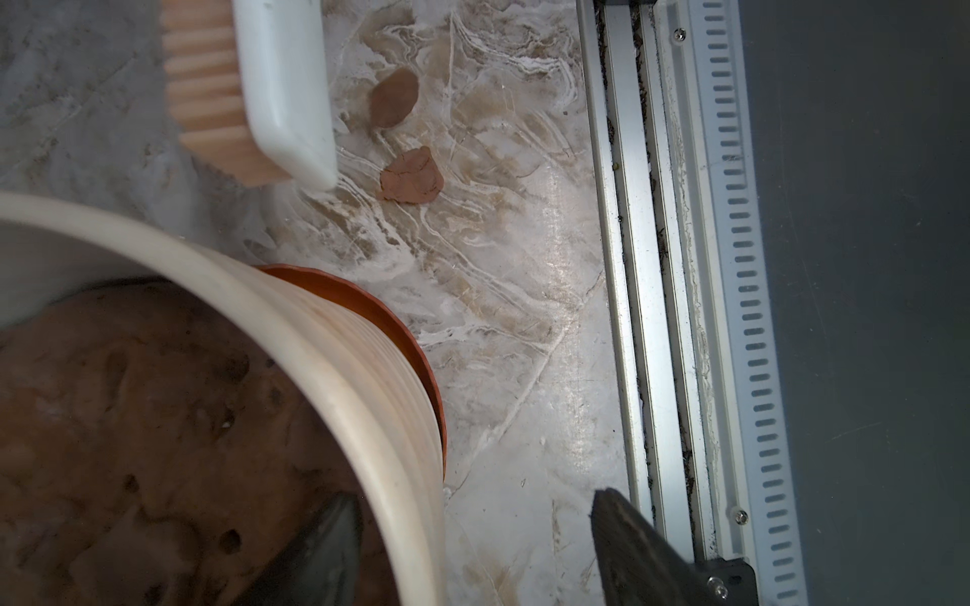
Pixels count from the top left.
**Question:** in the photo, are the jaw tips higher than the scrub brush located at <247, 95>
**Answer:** No.

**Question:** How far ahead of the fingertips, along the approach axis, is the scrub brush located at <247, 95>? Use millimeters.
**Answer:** 26 millimeters.

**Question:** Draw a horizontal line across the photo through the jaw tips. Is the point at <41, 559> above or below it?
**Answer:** Below.

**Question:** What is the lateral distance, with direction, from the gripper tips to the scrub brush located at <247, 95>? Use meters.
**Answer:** Left 0.05 meters.

